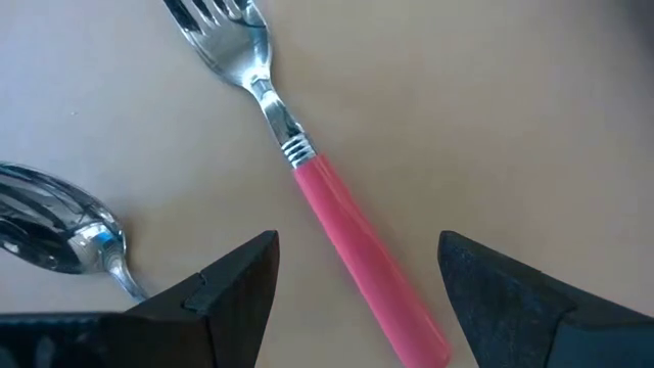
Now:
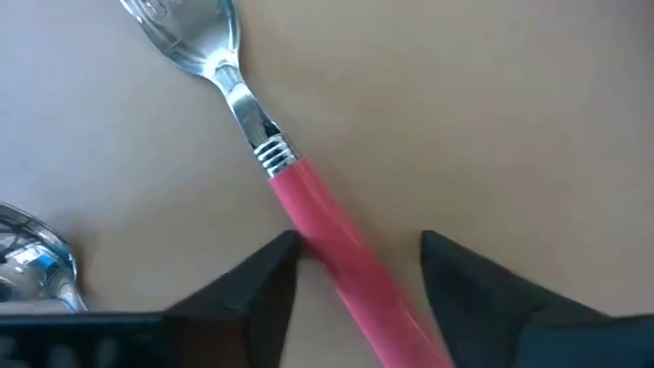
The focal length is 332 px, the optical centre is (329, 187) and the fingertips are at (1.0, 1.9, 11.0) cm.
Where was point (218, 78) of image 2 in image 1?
[253, 87]
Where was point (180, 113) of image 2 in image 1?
[220, 116]
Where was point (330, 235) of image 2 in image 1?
[343, 221]
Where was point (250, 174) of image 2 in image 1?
[276, 167]
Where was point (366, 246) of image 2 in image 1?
[375, 231]
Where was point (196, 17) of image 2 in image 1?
[236, 40]
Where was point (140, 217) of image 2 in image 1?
[182, 202]
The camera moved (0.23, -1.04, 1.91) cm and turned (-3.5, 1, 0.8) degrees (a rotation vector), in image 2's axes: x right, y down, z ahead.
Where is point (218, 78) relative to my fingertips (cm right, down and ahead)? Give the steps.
In image 1: (253, 87)
Lens distortion: small
Without the rotation = (253, 87) rotated by (3.5, -1, -0.8) degrees = (244, 65)
Disparity in x = 244 - 218 = 26 px
Pixels from centre = 244 - 329 = -85 px
Depth = (focal length * move right - pixels from centre * move ahead) / disparity = (332 * 0.23 - (-85) * 1.91) / 26 = (76.36 - (-162.35)) / 26 = 238.71 / 26 = 9.2 cm
Right of the camera = (x - centre x) * depth / focal length = (218 - 329) * 9.2 / 332 = -3.1 cm
Down from the camera = (y - centre y) * depth / focal length = (78 - 187) * 9.2 / 332 = -3.0 cm
Offset = (right, down, depth) - fingertips = (-3.1, -3.0, 9.2) - (1.0, 1.9, 11.0) = (-4.1, -4.9, -1.8) cm
Is that point where the fingertips would close? no
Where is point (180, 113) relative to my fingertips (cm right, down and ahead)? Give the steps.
In image 1: (220, 116)
Lens distortion: small
Without the rotation = (220, 116) rotated by (3.5, -1, -0.8) degrees = (211, 96)
Disparity in x = 211 - 180 = 31 px
Pixels from centre = 211 - 329 = -118 px
Depth = (focal length * move right - pixels from centre * move ahead) / disparity = (332 * 0.23 - (-118) * 1.91) / 31 = (76.36 - (-225.38)) / 31 = 301.74 / 31 = 9.7 cm
Right of the camera = (x - centre x) * depth / focal length = (180 - 329) * 9.7 / 332 = -4.4 cm
Down from the camera = (y - centre y) * depth / focal length = (113 - 187) * 9.7 / 332 = -2.2 cm
Offset = (right, down, depth) - fingertips = (-4.4, -2.2, 9.7) - (1.0, 1.9, 11.0) = (-5.4, -4.1, -1.3) cm
Is that point where the fingertips would close? no
